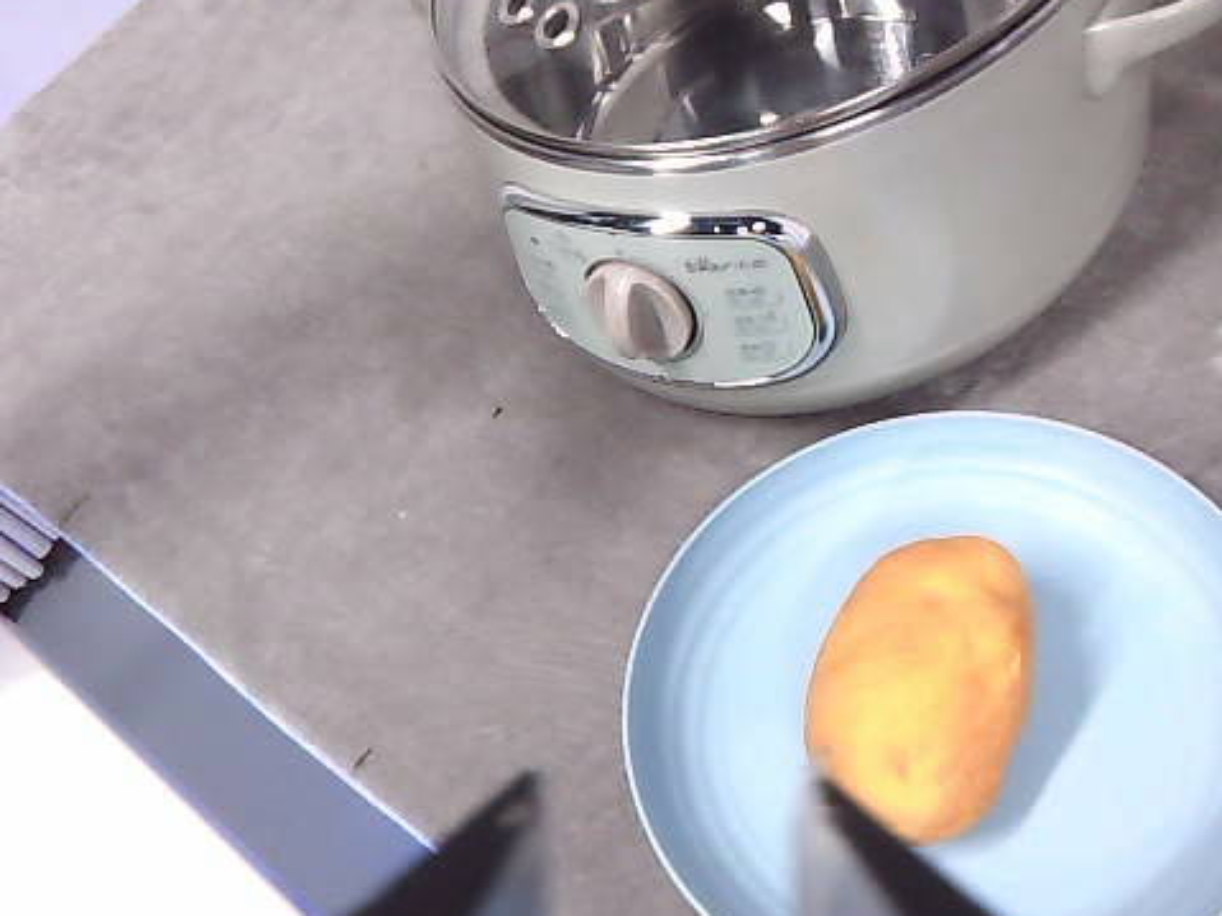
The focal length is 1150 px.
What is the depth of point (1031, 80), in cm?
32.8
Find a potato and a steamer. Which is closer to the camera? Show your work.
Potato: at (922, 687), depth ≈ 31.4 cm
Steamer: at (960, 253), depth ≈ 36.3 cm
Comparison: 31.4 < 36.3
Closer to the camera: potato
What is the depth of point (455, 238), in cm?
55.7
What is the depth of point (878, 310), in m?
0.370
